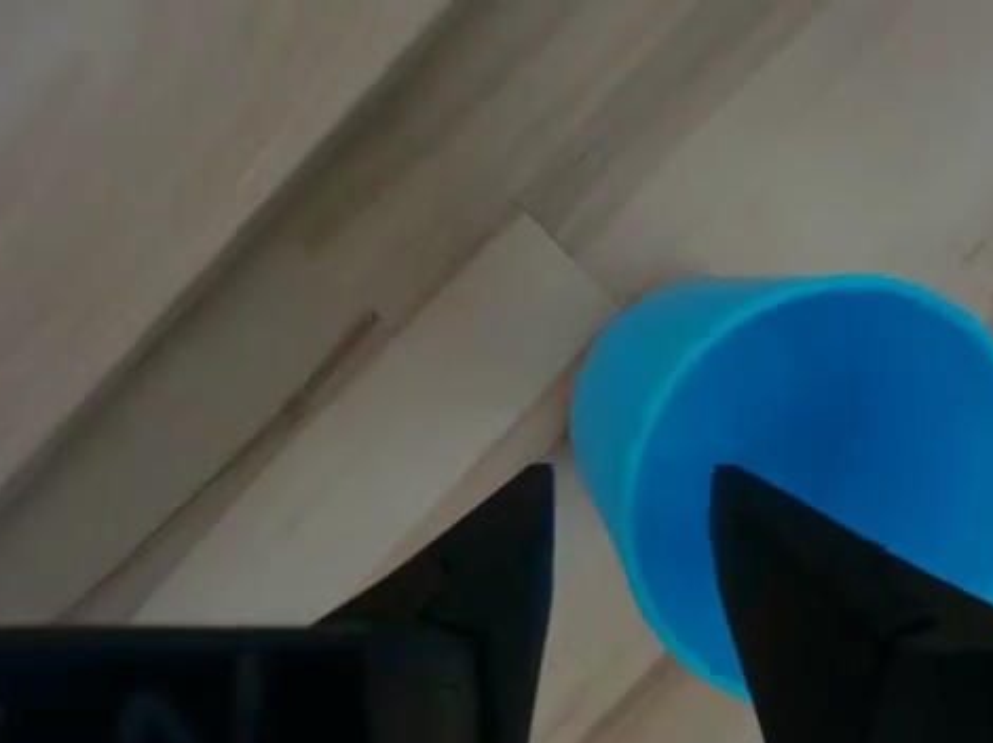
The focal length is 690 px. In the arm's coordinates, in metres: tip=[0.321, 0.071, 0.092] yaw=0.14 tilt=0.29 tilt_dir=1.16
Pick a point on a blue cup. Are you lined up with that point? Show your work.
Blue cup: at (831, 380)
Where the gripper would land: (624, 486)
Error right in the picture ≈ 0.069 m
Error up in the picture ≈ 0.014 m
Picture right, in the arm's axes = (cos(yaw), sin(yaw)) = (cos(0.14), sin(0.14)) = (0.990, 0.140)
Picture up, in the arm's axes = (-sin(yaw), cos(yaw)) = (-0.140, 0.990)
Move = error right × picture right + error up × picture up = 0.069 × (0.990, 0.140) + 0.014 × (-0.140, 0.990) = (0.066, 0.024) m
Target = tip + move = (0.321, 0.071) + (0.066, 0.024) = (0.387, 0.095) m
Distance to move = √(0.066² + 0.024²) = 0.070 m
Lined up (within 0.02 m)? 0.070 ≥ 0.02, so no
